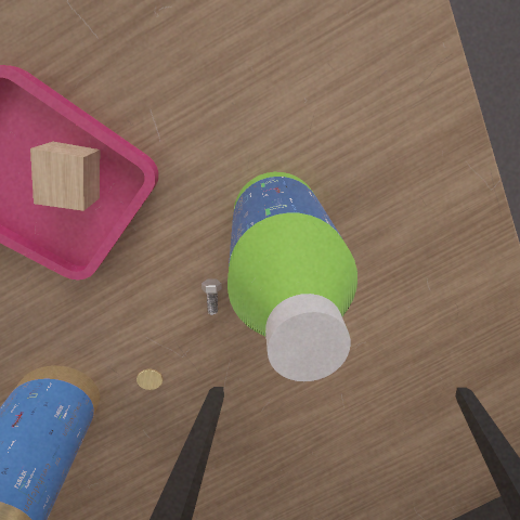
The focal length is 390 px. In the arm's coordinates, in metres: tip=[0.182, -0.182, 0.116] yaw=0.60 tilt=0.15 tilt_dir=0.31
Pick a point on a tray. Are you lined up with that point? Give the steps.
Tray: at (4, 177)
Spot straight below the gripper: (322, 333)
Gap right in the picture ≈ -0.172 m
Gap up in the picture ≈ 0.025 m
Picture right, in the arm's axes = (cos(yaw), sin(yaw)) = (cos(0.60), sin(0.60)) = (0.825, 0.565)
Picture up, in the arm's axes = (-sin(yaw), cos(yaw)) = (-0.565, 0.825)
Move = gap right × picture right + gap up × picture up = -0.172 × (0.825, 0.565) + 0.025 × (-0.565, 0.825) = (-0.156, -0.077) m
New position = tip + move = (0.182, -0.182) + (-0.156, -0.077) = (0.026, -0.259) m
Distance to move = √((-0.156)² + (-0.077)²) = 0.174 m
Lined up (within 0.02 m)? 0.174 ≥ 0.02, so no
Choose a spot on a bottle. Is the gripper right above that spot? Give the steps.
Bottle: at (290, 276)
Spot straight below the gripper: (322, 333)
Gap right in the picture ≈ -0.008 m
Gap up in the picture ≈ 0.011 m
Picture right, in the arm's axes = (cos(yaw), sin(yaw)) = (cos(0.60), sin(0.60)) = (0.825, 0.565)
Picture up, in the arm's axes = (-sin(yaw), cos(yaw)) = (-0.565, 0.825)
Move = gap right × picture right + gap up × picture up = -0.008 × (0.825, 0.565) + 0.011 × (-0.565, 0.825) = (-0.013, 0.005) m
New position = tip + move = (0.182, -0.182) + (-0.013, 0.005) = (0.169, -0.177) m
Distance to move = √((-0.013)² + 0.005²) = 0.014 m
Lined up (within 0.02 m)? 0.014 < 0.02, so yes
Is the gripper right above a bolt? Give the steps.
Bolt: at (211, 295)
Spot straight below the gripper: (322, 333)
Gap right in the picture ≈ -0.054 m
Gap up in the picture ≈ -0.063 m, after correcting for the viewing angle (in raw pixels, the point is above the landing spot)
Picture right, in the arm's axes = (cos(yaw), sin(yaw)) = (cos(0.60), sin(0.60)) = (0.825, 0.565)
Picture up, in the arm's axes = (-sin(yaw), cos(yaw)) = (-0.565, 0.825)
Move = gap right × picture right + gap up × picture up = -0.054 × (0.825, 0.565) + (-0.063) × (-0.565, 0.825) = (-0.009, -0.082) m
New position = tip + move = (0.182, -0.182) + (-0.009, -0.082) = (0.173, -0.264) m
Distance to move = √((-0.009)² + (-0.082)²) = 0.082 m
Lined up (within 0.02 m)? 0.082 ≥ 0.02, so no
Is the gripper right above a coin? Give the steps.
Coin: at (150, 379)
Spot straight below the gripper: (322, 333)
Gap right in the picture ≈ -0.111 m
Gap up in the picture ≈ -0.141 m
Picture right, in the arm's axes = (cos(yaw), sin(yaw)) = (cos(0.60), sin(0.60)) = (0.825, 0.565)
Picture up, in the arm's axes = (-sin(yaw), cos(yaw)) = (-0.565, 0.825)
Move = gap right × picture right + gap up × picture up = -0.111 × (0.825, 0.565) + (-0.141) × (-0.565, 0.825) = (-0.012, -0.179) m
New position = tip + move = (0.182, -0.182) + (-0.012, -0.179) = (0.170, -0.361) m
Distance to move = √((-0.012)² + (-0.179)²) = 0.179 m
Lined up (within 0.02 m)? 0.179 ≥ 0.02, so no
